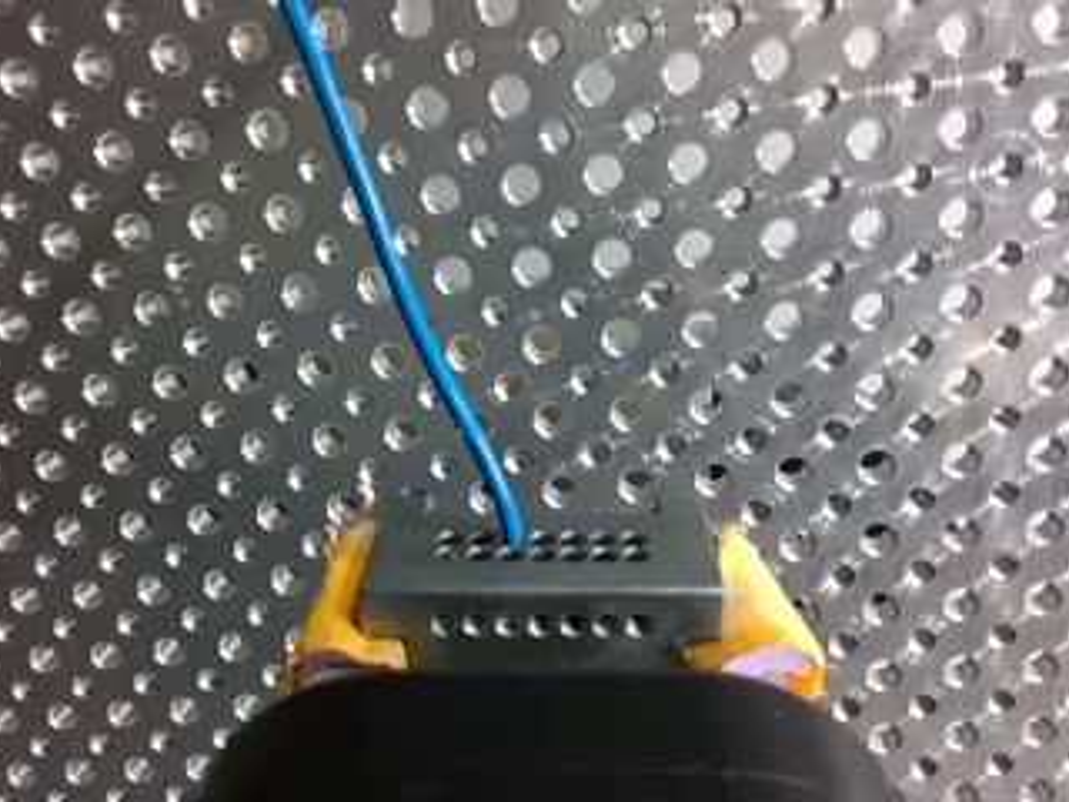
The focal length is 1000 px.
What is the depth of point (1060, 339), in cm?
24.0
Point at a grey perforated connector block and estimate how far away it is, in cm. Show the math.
Pixel: (592, 599)
Endpoints: (366, 583), (720, 588)
Size in the image = sqrt((720 - 366)**2 + (588 - 583)**2) = 354 px
Physical size ~ 4.0 cm
Distance from the camera = focal length * physical size / size in the image = 1000 * 4.0 / 354 = 11.3 cm
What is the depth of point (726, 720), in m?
0.079
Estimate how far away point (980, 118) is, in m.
0.227
